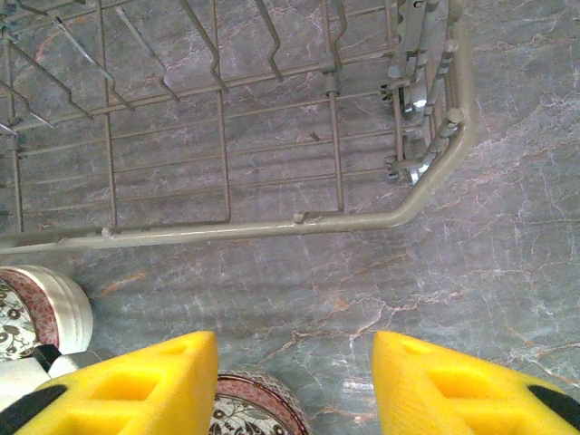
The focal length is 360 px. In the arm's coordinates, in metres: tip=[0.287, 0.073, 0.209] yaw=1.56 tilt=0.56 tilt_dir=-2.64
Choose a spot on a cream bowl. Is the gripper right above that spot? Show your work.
Cream bowl: at (41, 313)
Where the gripper would land: (366, 265)
Offset right in the picture ≈ -0.244 m
Offset up in the picture ≈ -0.037 m
Picture right, in the arm's axes = (cos(yaw), sin(yaw)) = (cos(1.56), sin(1.56)) = (0.011, 1.000)
Picture up, in the arm's axes = (-sin(yaw), cos(yaw)) = (-1.000, 0.011)
Move = offset right · picture right + offset up · picture up = -0.244 · (0.011, 1.000) + (-0.037) · (-1.000, 0.011) = (0.034, -0.244) m
Goal = tip + move = (0.287, 0.073) + (0.034, -0.244) = (0.321, -0.171) m
Length of the move = √(0.034² + (-0.244)²) = 0.246 m
Lined up (within 0.02 m)? 0.246 ≥ 0.02, so no
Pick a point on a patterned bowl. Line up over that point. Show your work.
Patterned bowl: at (249, 409)
Where the gripper would land: (366, 265)
Offset right in the picture ≈ -0.062 m
Offset up in the picture ≈ -0.080 m
Picture right, in the arm's axes = (cos(yaw), sin(yaw)) = (cos(1.56), sin(1.56)) = (0.011, 1.000)
Picture up, in the arm's axes = (-sin(yaw), cos(yaw)) = (-1.000, 0.011)
Move = offset right · picture right + offset up · picture up = -0.062 · (0.011, 1.000) + (-0.080) · (-1.000, 0.011) = (0.079, -0.063) m
Goal = tip + move = (0.287, 0.073) + (0.079, -0.063) = (0.366, 0.010) m
Length of the move = √(0.079² + (-0.063)²) = 0.101 m
Lined up before the move (within 0.02 m)? 0.101 ≥ 0.02, so no
